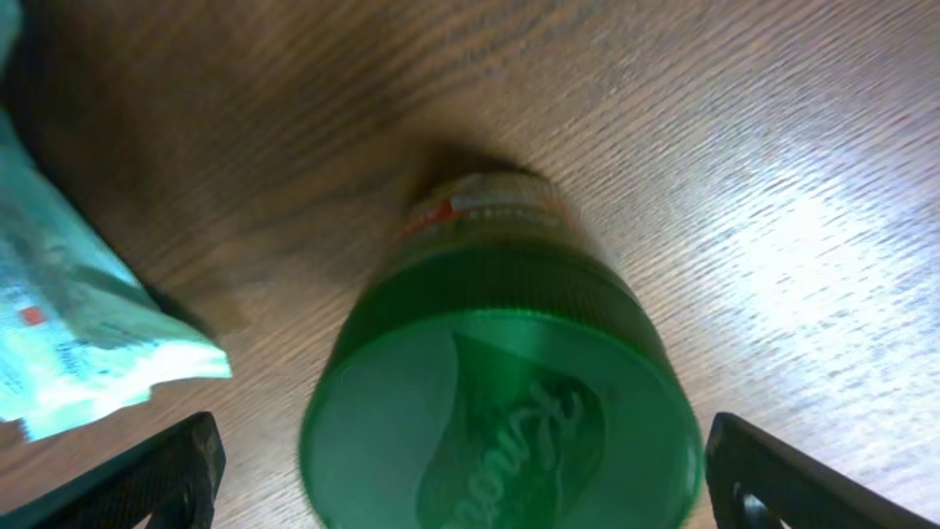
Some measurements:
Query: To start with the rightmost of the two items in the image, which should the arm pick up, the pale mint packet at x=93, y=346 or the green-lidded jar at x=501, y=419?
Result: the green-lidded jar
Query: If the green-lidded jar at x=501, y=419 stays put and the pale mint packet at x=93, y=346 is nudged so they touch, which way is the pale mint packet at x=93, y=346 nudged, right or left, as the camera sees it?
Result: right
